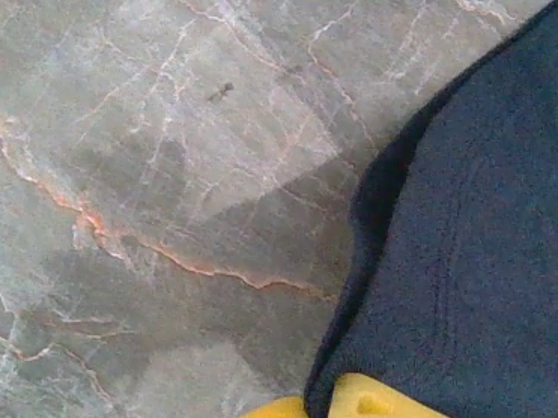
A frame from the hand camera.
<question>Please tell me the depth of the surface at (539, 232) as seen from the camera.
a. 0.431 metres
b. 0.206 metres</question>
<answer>b</answer>
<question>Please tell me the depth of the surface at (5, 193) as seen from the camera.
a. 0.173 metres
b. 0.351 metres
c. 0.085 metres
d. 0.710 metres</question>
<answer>a</answer>
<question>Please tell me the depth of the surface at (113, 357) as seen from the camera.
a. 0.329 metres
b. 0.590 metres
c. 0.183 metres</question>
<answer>c</answer>
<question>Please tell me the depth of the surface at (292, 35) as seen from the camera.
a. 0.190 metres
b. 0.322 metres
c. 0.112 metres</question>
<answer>a</answer>
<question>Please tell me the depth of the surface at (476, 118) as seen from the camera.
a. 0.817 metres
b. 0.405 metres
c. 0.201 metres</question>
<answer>c</answer>
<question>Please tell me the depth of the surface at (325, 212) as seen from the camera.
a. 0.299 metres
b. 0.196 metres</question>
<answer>b</answer>
